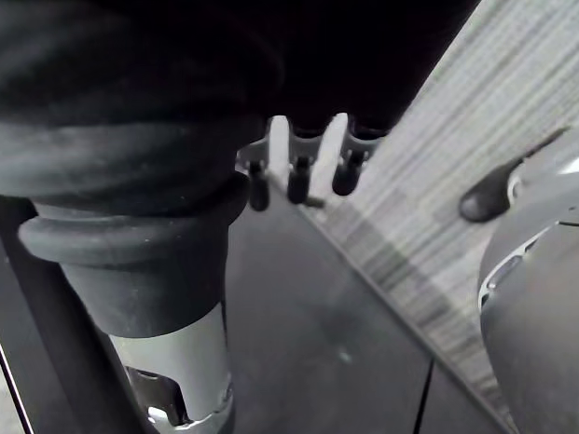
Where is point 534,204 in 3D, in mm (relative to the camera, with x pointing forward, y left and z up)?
(184, -156, 8)

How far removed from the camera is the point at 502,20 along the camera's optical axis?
46.3 cm

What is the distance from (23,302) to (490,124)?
24.69 inches

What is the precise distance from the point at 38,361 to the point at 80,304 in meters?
0.034

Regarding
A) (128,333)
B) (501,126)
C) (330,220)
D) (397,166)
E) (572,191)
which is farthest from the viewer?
(330,220)

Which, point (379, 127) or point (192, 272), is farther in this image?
point (379, 127)

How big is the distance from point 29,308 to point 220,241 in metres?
0.140

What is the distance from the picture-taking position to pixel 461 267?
0.538m

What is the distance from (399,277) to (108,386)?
0.576 m

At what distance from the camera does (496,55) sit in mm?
475

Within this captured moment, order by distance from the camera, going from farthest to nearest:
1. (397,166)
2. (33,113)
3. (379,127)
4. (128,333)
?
(397,166), (379,127), (128,333), (33,113)

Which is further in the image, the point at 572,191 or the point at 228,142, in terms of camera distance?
the point at 572,191

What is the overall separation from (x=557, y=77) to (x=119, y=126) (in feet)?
2.026

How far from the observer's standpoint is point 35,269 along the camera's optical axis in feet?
0.488

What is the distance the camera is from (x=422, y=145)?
1.812ft

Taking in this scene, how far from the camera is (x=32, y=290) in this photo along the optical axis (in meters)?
0.140

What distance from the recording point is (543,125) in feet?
1.501

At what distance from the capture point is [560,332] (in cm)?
10.9

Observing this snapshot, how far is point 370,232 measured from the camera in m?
0.627

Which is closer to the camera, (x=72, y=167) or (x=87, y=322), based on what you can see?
(x=72, y=167)

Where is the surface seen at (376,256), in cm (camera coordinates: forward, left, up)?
(62.8, -19.2, -8.8)

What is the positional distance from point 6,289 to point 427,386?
367 mm

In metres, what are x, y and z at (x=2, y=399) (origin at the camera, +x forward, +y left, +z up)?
(0.104, 0.116, -0.074)
